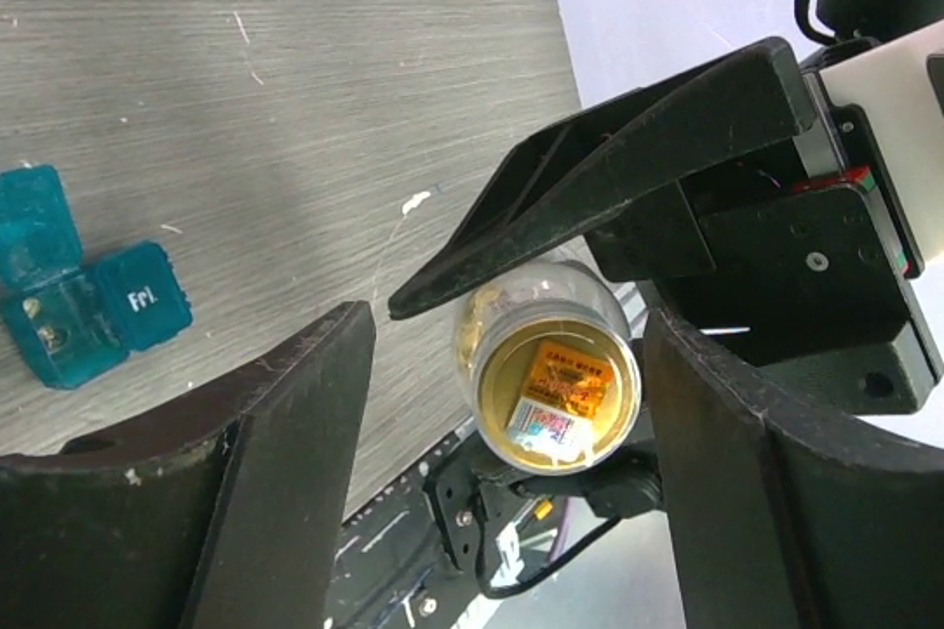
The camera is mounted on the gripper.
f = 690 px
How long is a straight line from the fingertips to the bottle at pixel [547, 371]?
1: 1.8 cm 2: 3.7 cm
1
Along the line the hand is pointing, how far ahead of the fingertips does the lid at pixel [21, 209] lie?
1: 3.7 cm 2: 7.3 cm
2
